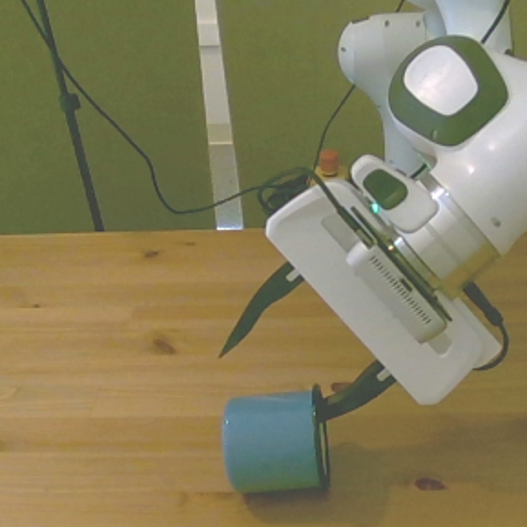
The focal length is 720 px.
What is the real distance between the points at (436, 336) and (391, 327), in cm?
3.6
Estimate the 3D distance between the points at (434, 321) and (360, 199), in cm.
11.2
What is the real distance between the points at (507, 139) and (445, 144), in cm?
4.8
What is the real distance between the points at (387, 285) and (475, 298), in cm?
7.0
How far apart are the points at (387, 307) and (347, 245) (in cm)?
5.8
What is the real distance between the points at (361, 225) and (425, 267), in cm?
5.8
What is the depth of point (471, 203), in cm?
51.5
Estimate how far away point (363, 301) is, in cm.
56.0
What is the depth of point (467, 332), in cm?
55.7
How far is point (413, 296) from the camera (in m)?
0.559
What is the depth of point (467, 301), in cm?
56.7
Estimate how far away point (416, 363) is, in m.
0.565
